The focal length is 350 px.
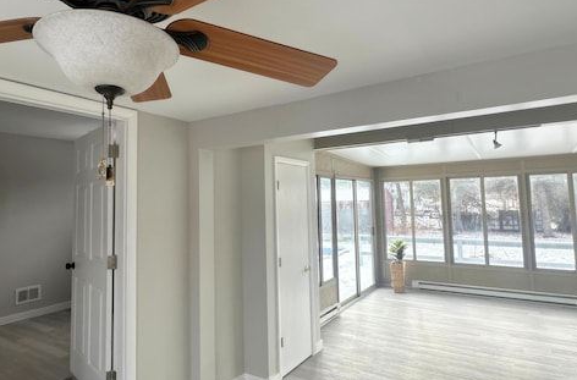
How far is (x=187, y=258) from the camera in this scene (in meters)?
2.86

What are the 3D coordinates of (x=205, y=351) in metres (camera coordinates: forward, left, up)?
(2.86, 0.67, -1.30)

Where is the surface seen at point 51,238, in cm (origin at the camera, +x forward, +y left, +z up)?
(490, 340, -70)

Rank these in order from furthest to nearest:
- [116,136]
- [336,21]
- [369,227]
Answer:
[369,227] > [116,136] > [336,21]

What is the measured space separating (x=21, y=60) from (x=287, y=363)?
3184 millimetres

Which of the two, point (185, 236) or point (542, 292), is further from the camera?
point (542, 292)

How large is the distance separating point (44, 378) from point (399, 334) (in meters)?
3.77

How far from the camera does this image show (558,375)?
3.42 metres

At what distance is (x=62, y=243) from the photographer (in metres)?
4.99

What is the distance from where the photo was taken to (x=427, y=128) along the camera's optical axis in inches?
128

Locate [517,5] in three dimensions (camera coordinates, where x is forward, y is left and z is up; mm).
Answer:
(1296, -836, 678)

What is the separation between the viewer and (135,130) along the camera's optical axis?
247 centimetres

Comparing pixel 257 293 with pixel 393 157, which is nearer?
pixel 257 293

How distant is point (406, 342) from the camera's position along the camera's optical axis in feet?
13.7

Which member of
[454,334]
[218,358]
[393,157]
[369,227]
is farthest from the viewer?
[369,227]

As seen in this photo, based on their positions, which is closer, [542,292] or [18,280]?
[18,280]

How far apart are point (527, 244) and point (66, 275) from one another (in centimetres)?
725

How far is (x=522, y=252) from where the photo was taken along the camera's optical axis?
6119 mm

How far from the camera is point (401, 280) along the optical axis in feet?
21.3

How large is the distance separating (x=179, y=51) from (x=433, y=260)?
22.5 ft

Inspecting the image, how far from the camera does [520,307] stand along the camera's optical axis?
5.62 metres

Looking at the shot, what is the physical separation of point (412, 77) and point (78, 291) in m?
3.07

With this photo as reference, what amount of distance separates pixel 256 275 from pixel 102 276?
127 cm
